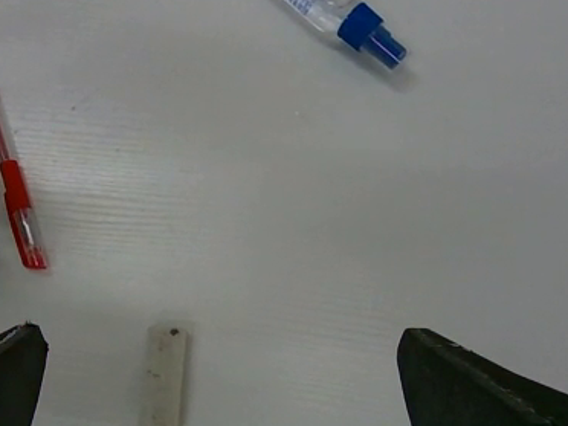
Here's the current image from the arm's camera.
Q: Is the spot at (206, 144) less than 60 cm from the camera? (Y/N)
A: Y
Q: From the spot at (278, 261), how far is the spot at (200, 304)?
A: 4.9 cm
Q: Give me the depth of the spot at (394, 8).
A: 38.2 cm
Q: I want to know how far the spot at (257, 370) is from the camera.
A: 31.3 cm
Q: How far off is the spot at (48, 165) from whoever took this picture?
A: 33.1 cm
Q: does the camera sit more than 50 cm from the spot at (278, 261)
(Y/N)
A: N
